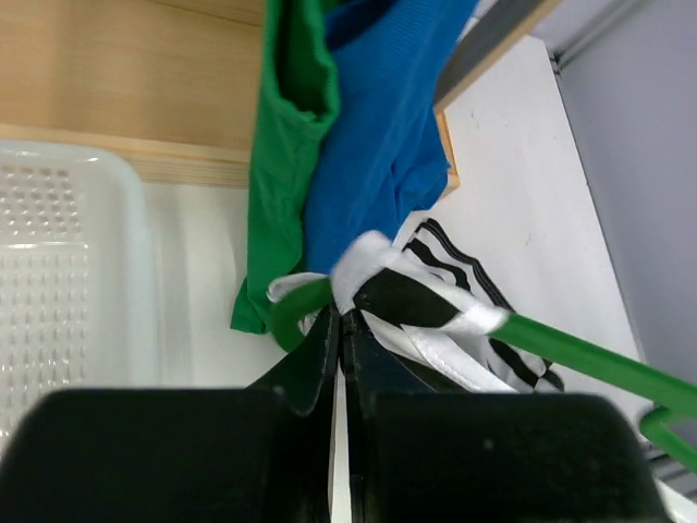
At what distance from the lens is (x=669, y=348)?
0.685 m

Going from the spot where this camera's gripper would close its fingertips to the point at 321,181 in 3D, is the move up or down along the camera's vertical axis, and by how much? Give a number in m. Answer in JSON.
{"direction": "up", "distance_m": 0.080}

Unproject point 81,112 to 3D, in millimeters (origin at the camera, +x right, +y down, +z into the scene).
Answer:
(-261, -148, 406)

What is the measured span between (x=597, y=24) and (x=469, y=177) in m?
0.446

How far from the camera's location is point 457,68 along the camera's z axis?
472mm

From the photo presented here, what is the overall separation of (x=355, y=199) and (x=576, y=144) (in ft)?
2.094

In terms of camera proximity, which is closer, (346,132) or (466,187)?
(346,132)

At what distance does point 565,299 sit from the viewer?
0.611 metres

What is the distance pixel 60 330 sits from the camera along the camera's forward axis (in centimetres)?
34.7

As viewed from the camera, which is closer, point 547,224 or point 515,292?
point 515,292

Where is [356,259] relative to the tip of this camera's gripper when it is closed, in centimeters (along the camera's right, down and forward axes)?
(0.4, -2.1, 0.0)

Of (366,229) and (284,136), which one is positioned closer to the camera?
(284,136)

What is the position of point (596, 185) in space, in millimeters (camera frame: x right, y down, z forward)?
(446, -144, 762)

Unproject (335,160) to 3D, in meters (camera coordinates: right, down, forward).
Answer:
(-0.009, -0.070, 0.283)

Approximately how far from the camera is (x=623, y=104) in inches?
29.19

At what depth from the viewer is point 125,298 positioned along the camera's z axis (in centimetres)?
29.4

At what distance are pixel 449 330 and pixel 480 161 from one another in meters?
0.536

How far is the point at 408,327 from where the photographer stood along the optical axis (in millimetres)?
146

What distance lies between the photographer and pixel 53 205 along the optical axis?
32.4cm

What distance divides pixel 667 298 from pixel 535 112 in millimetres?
375

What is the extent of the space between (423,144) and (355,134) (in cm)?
26.1

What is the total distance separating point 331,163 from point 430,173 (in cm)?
21.3

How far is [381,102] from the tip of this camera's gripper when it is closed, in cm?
14.0

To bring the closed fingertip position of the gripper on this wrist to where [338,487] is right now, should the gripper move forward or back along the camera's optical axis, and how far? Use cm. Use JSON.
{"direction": "back", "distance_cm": 5.0}

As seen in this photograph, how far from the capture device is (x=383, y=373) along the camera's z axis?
0.088 meters

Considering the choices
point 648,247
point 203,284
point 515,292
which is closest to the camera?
point 203,284

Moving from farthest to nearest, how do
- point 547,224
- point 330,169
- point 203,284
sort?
point 547,224 → point 203,284 → point 330,169
